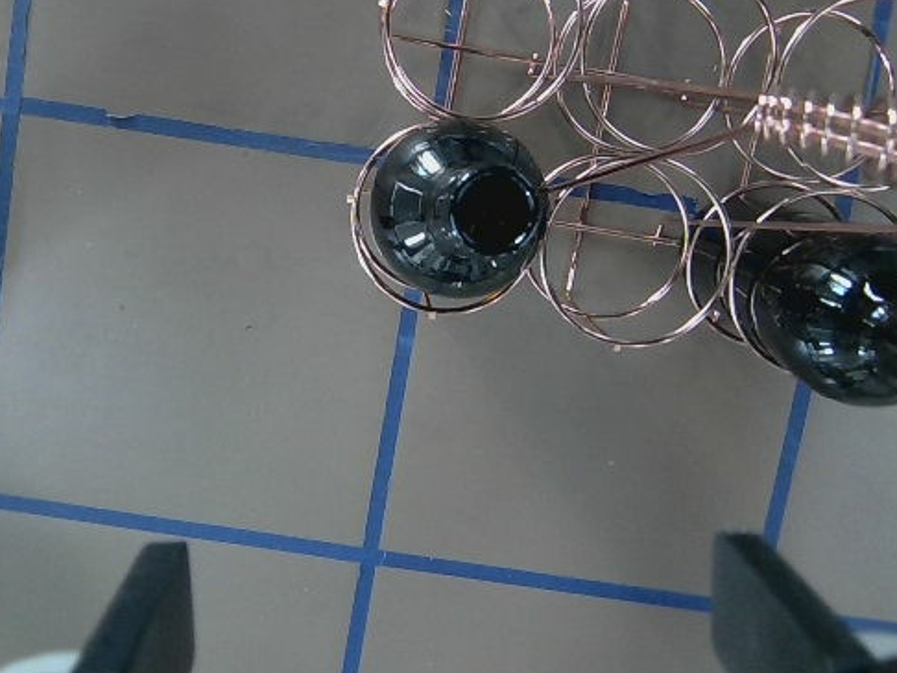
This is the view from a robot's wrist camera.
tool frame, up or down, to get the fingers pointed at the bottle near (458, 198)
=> up
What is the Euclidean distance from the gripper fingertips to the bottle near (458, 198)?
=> 10.7 cm
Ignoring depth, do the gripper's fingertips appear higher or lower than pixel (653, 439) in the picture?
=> lower
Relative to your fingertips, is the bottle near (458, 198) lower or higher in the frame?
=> higher
